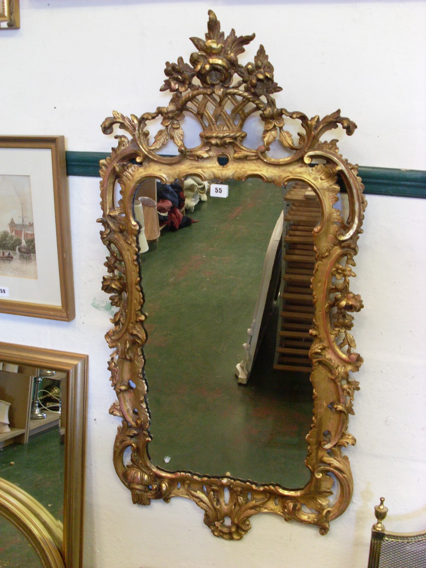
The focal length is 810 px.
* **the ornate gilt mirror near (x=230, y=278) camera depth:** 1.91 meters
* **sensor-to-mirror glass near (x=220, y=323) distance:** 1.96 meters
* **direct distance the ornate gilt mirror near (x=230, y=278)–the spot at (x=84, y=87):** 0.58 meters
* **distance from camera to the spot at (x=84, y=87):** 1.95 meters
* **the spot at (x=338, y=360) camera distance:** 1.88 meters
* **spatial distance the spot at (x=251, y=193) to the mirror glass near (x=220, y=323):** 0.33 meters
